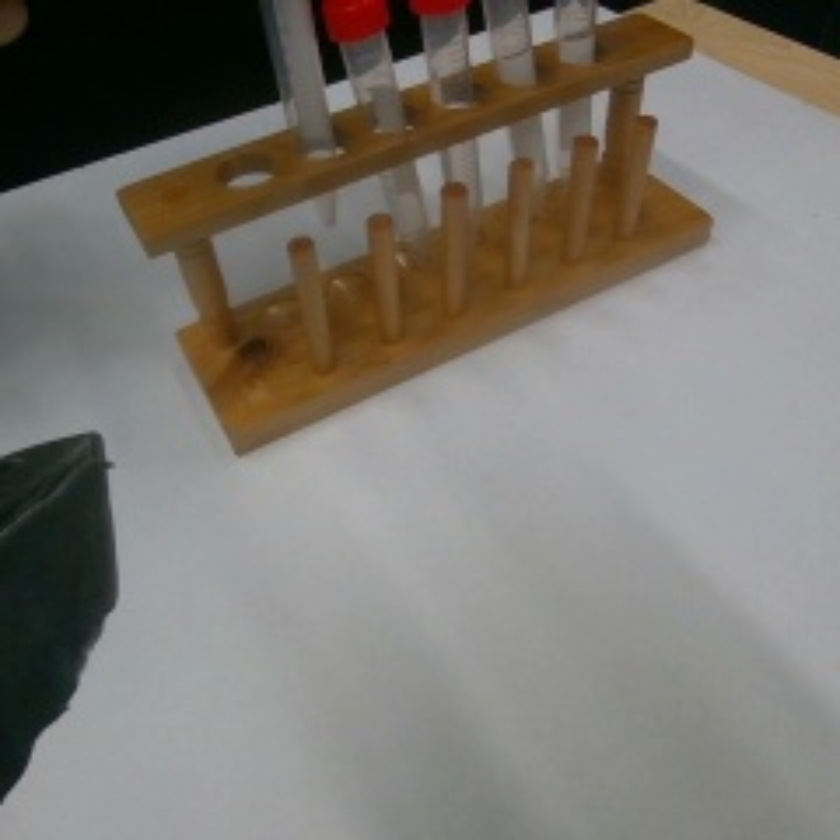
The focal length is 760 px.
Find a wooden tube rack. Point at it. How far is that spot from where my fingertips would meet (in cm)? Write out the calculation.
Where the fingertips would meet: pixel (465, 463), depth ~ 11.2 cm
Wooden tube rack: pixel (372, 320), depth ~ 31.9 cm
Ahead = object depth - fingertip depth = 31.9 - 11.2 = 20.7 cm
Right of the fingertips ~ -2.2 cm
Down from the fingertips ~ -4.8 cm
Total distance = sqrt(ahead**2 + right**2 + down**2) = sqrt(20.7**2 + (-2.2)**2 + (-4.8)**2) = 21.4 cm
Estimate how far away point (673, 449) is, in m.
0.28
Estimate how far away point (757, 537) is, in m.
0.26
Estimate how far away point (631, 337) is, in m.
0.32
